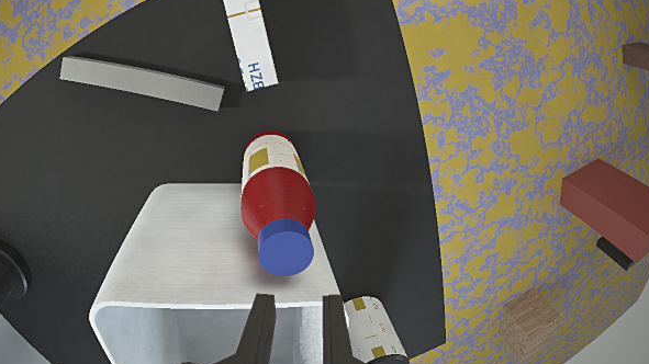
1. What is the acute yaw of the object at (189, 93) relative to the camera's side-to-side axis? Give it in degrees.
Around 20 deg
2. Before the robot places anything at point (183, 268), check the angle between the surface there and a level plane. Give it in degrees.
Around 90 deg
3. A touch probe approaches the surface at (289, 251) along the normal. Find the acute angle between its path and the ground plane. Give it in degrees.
Around 90 deg
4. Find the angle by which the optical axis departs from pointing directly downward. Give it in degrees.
Around 27 deg
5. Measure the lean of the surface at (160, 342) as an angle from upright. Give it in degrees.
Around 0 deg
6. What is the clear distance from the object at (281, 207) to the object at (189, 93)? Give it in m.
Around 0.04 m
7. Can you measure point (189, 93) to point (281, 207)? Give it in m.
Around 0.15 m
